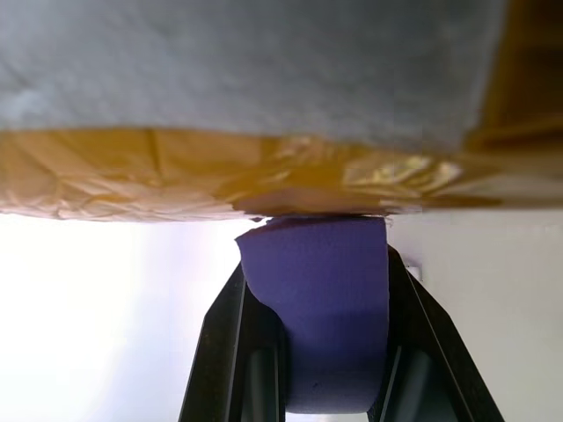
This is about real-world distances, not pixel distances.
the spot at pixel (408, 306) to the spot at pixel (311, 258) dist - 2 cm
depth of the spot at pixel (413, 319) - 7 cm
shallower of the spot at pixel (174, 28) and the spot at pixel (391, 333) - The spot at pixel (174, 28)
